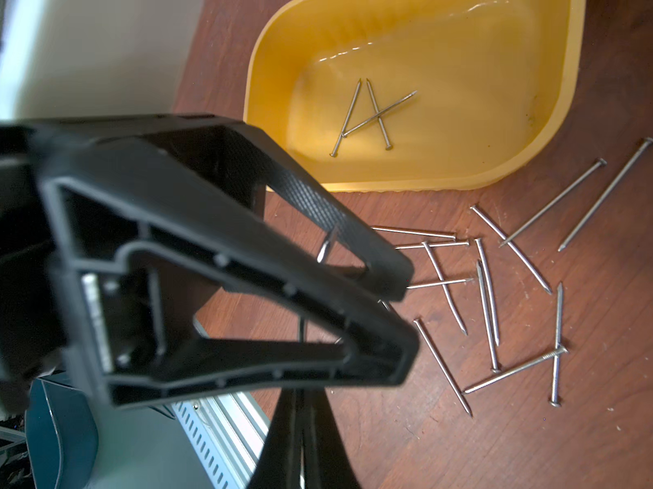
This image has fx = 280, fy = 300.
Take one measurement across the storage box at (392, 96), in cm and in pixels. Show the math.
True size ≈ 24.3 cm
Edge pixels: (245, 96), (573, 96)
Size in the image = 573 - 245 = 328 px
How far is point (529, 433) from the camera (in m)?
0.185
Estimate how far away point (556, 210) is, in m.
0.182
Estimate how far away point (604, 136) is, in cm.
17.1
